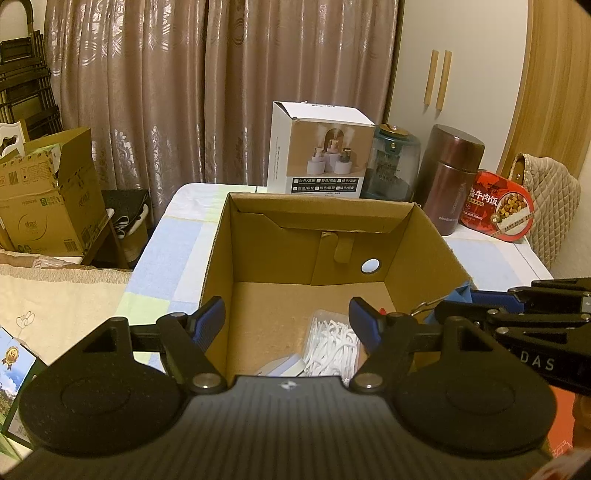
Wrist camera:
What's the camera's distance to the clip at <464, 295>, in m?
Approximately 0.165 m
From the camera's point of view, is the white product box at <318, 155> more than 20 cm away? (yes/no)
Yes
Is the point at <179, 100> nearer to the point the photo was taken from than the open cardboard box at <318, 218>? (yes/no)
No
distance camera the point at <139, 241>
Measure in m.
Approximately 1.293 m
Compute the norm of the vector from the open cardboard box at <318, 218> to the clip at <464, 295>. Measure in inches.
Approximately 6.7 in
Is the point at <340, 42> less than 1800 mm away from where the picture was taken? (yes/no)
Yes
